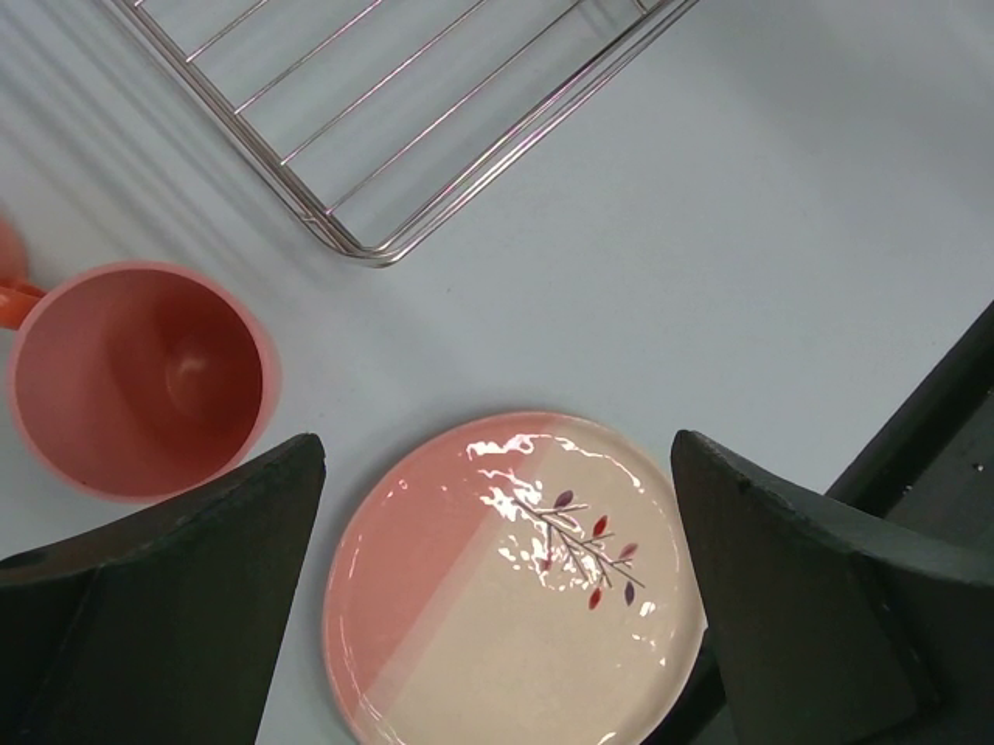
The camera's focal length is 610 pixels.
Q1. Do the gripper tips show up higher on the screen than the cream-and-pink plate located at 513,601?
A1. Yes.

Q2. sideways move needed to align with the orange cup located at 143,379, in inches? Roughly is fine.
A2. Left 6 inches.

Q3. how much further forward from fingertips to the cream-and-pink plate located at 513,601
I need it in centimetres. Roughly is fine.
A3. 3 centimetres.

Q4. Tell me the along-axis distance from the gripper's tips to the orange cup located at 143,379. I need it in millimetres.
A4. 89 millimetres.

